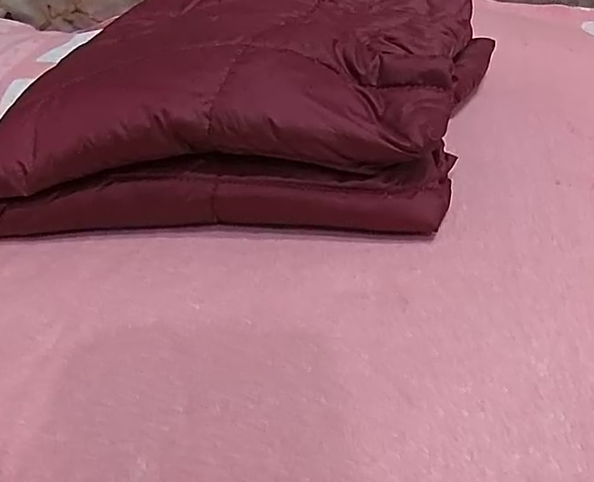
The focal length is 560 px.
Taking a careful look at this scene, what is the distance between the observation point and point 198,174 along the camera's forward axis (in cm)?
23.9

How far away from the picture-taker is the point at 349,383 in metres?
0.17

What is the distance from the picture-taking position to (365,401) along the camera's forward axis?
0.16m

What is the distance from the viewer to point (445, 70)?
234 mm

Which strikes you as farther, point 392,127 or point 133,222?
point 133,222

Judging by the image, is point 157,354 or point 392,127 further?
point 392,127

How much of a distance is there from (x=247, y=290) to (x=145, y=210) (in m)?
0.07

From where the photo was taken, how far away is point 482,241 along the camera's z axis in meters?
0.22

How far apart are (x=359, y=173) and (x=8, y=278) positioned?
0.551 ft

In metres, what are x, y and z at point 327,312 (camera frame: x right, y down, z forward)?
(0.011, 0.025, 0.194)

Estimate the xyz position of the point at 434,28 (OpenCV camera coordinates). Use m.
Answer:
(0.069, -0.120, 0.287)

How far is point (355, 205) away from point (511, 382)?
0.10 metres

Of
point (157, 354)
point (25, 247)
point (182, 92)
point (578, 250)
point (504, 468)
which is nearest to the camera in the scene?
point (504, 468)

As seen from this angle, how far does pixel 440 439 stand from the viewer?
14.3cm

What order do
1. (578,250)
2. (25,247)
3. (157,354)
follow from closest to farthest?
(157,354) < (578,250) < (25,247)

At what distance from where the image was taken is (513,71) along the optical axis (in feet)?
1.29

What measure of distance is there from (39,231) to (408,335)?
0.638 feet

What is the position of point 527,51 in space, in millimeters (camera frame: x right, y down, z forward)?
(183, -168, 425)

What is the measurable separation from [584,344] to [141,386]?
14.8cm

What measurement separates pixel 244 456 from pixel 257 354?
4.0cm

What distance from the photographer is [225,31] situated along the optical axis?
0.27 metres

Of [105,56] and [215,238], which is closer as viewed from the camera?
[215,238]

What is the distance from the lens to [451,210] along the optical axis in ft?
0.80
